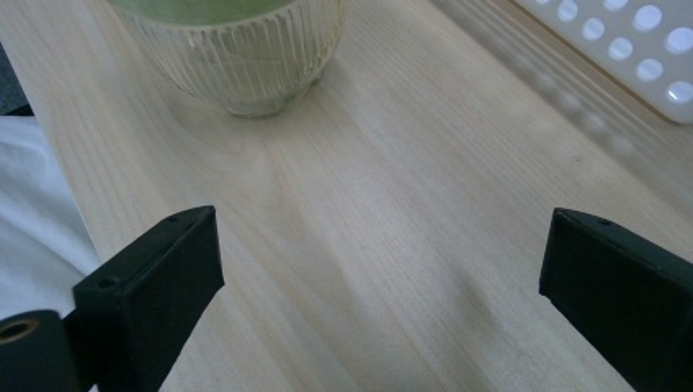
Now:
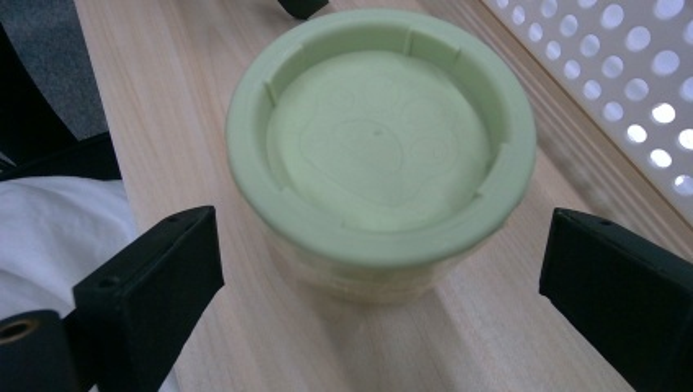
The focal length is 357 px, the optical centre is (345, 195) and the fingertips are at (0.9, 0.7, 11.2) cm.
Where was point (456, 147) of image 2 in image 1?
out of view
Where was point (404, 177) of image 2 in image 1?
out of view
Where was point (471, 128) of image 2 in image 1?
out of view
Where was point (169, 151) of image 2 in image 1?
[61, 41]
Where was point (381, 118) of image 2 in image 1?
out of view
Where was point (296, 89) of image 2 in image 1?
out of view
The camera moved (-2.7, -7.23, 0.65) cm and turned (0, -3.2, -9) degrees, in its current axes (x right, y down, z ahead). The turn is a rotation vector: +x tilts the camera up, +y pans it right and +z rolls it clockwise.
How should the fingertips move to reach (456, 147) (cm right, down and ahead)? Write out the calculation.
Same point in image 1: out of view, so can't triangulate
Depth ≈ 9.7 cm
Right of the camera = (x − centre x) × depth / focal length = (456 − 345) × 9.7 / 357 = 3.0 cm
Down from the camera = (y − centre y) × depth / focal length = (147 − 195) × 9.7 / 357 = -1.3 cm
From the fingertips = (right, down, depth) − fingertips = (3.0, -1.3, 9.7) − (0.9, 0.7, 11.2) = (2.1, -2.0, -1.5) cm
Between the fingers? no
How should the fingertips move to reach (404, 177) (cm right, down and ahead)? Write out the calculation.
Same point in image 1: out of view, so can't triangulate
Depth ≈ 9.3 cm
Right of the camera = (x − centre x) × depth / focal length = (404 − 345) × 9.3 / 357 = 1.5 cm
Down from the camera = (y − centre y) × depth / focal length = (177 − 195) × 9.3 / 357 = -0.5 cm
From the fingertips = (right, down, depth) − fingertips = (1.5, -0.5, 9.3) − (0.9, 0.7, 11.2) = (0.6, -1.2, -1.9) cm
Between the fingers? maybe
